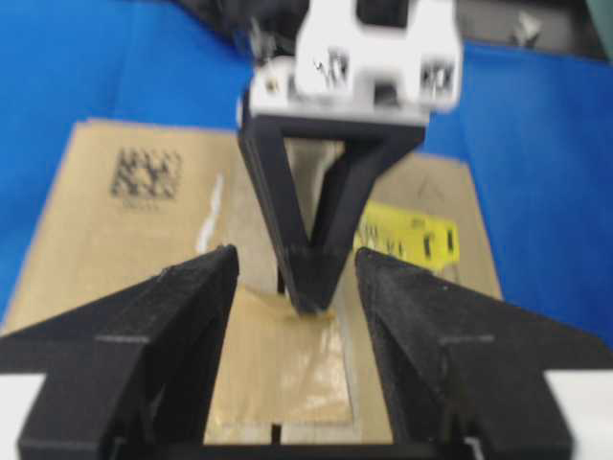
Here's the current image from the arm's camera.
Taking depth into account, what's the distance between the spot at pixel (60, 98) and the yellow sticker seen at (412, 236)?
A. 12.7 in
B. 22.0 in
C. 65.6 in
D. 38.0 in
A. 12.7 in
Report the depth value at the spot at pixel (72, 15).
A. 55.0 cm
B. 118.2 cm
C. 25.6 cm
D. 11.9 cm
A. 55.0 cm
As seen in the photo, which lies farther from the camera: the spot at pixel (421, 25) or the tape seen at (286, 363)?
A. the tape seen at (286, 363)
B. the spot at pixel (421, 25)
A. the tape seen at (286, 363)
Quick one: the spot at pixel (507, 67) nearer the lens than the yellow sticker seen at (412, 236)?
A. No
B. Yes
A. No
